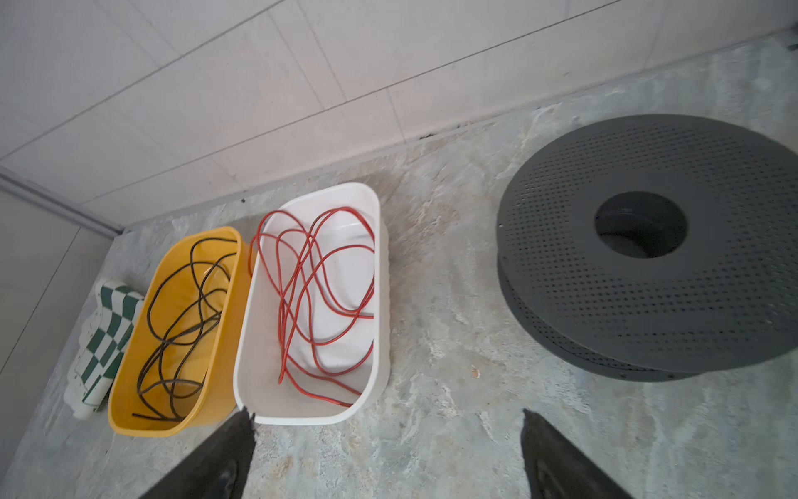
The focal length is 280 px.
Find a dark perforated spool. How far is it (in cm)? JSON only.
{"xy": [647, 302], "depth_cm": 18.9}
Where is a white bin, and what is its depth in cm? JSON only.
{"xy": [302, 419], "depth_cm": 24.6}
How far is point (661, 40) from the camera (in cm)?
32.4
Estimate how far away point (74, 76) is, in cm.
37.9
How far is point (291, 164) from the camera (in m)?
0.503
